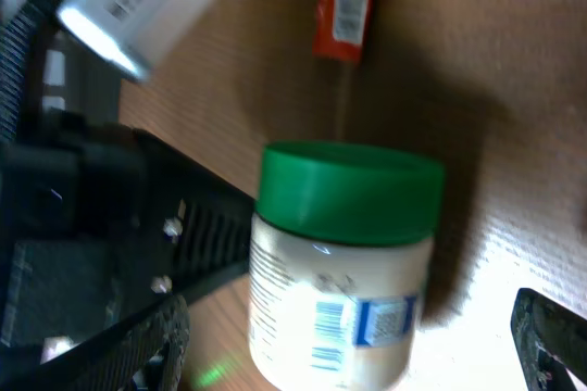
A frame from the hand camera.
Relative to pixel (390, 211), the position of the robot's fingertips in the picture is lower.
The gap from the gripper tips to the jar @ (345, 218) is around 30mm.
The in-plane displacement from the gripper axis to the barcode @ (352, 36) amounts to 3mm right and 70mm up.
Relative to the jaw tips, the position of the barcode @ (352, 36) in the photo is higher.
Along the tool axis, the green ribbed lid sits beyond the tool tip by 24mm.
